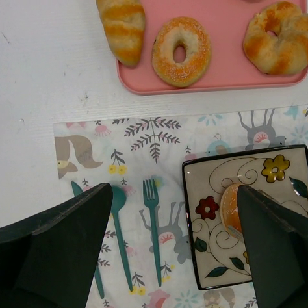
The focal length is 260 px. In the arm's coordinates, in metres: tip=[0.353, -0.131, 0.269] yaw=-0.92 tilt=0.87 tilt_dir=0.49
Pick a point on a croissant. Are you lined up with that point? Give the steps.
Croissant: pixel (123, 26)
Spot straight below the gripper: (151, 166)
Gap right in the image: about -0.040 m
Gap up in the image: about 0.188 m
Image right, in the arm's axes = (cos(yaw), sin(yaw)) = (cos(-0.92), sin(-0.92)) = (0.606, -0.796)
Image up, in the arm's axes = (-sin(yaw), cos(yaw)) = (0.796, 0.606)
Move = gap right * image right + gap up * image up = -0.040 * (0.606, -0.796) + 0.188 * (0.796, 0.606) = (0.125, 0.146) m
Target = tip + move = (0.353, -0.131) + (0.125, 0.146) = (0.478, 0.015) m
Distance to move = sqrt(0.125^2 + 0.146^2) = 0.192 m
Lined up (within 0.02 m)? 0.192 >= 0.02, so no
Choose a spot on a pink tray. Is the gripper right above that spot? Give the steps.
Pink tray: pixel (225, 58)
Spot straight below the gripper: (151, 166)
Gap right in the image: about 0.115 m
Gap up in the image: about 0.169 m
Image right, in the arm's axes = (cos(yaw), sin(yaw)) = (cos(-0.92), sin(-0.92)) = (0.606, -0.796)
Image up, in the arm's axes = (-sin(yaw), cos(yaw)) = (0.796, 0.606)
Move = gap right * image right + gap up * image up = 0.115 * (0.606, -0.796) + 0.169 * (0.796, 0.606) = (0.204, 0.011) m
Target = tip + move = (0.353, -0.131) + (0.204, 0.011) = (0.557, -0.120) m
Distance to move = sqrt(0.204^2 + 0.011^2) = 0.204 m
Lined up (within 0.02 m)? 0.204 >= 0.02, so no
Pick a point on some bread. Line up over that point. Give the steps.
Bread: pixel (231, 206)
Spot straight below the gripper: (151, 166)
Gap right in the image: about 0.113 m
Gap up in the image: about -0.057 m
Image right, in the arm's axes = (cos(yaw), sin(yaw)) = (cos(-0.92), sin(-0.92)) = (0.606, -0.796)
Image up, in the arm's axes = (-sin(yaw), cos(yaw)) = (0.796, 0.606)
Move = gap right * image right + gap up * image up = 0.113 * (0.606, -0.796) + (-0.057) * (0.796, 0.606) = (0.023, -0.124) m
Target = tip + move = (0.353, -0.131) + (0.023, -0.124) = (0.376, -0.255) m
Distance to move = sqrt(0.023^2 + (-0.124)^2) = 0.126 m
Already lined up (within 0.02 m)? 0.126 >= 0.02, so no
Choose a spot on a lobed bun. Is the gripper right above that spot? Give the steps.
Lobed bun: pixel (278, 36)
Spot straight below the gripper: (151, 166)
Gap right in the image: about 0.188 m
Gap up in the image: about 0.196 m
Image right, in the arm's axes = (cos(yaw), sin(yaw)) = (cos(-0.92), sin(-0.92)) = (0.606, -0.796)
Image up, in the arm's axes = (-sin(yaw), cos(yaw)) = (0.796, 0.606)
Move = gap right * image right + gap up * image up = 0.188 * (0.606, -0.796) + 0.196 * (0.796, 0.606) = (0.270, -0.031) m
Target = tip + move = (0.353, -0.131) + (0.270, -0.031) = (0.623, -0.162) m
Distance to move = sqrt(0.270^2 + (-0.031)^2) = 0.272 m
Lined up (within 0.02 m)? 0.272 >= 0.02, so no
